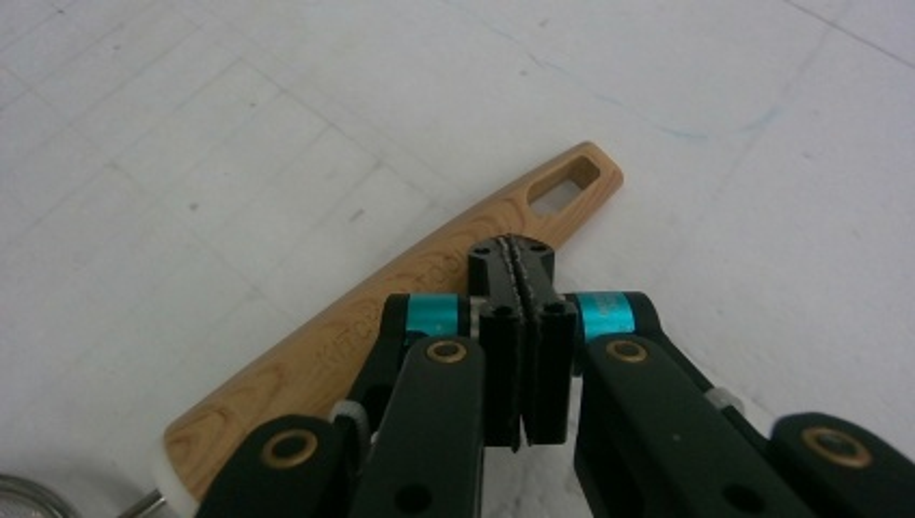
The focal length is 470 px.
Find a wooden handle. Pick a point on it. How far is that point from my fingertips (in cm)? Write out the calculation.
Where the fingertips would meet: pixel (494, 285), depth ≈ 11.2 cm
Wooden handle: pixel (296, 380), depth ≈ 8.3 cm
Ahead = object depth - fingertip depth = 8.3 - 11.2 = -2.9 cm
Right of the fingertips ≈ -3.7 cm
Down from the fingertips ≈ 1.5 cm
Distance = sqrt(ahead^2 + right^2 + down^2) = sqrt((-2.9)^2 + (-3.7)^2 + 1.5^2) = 4.9 cm
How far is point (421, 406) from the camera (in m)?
0.057
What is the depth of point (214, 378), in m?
0.111
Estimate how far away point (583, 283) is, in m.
0.121
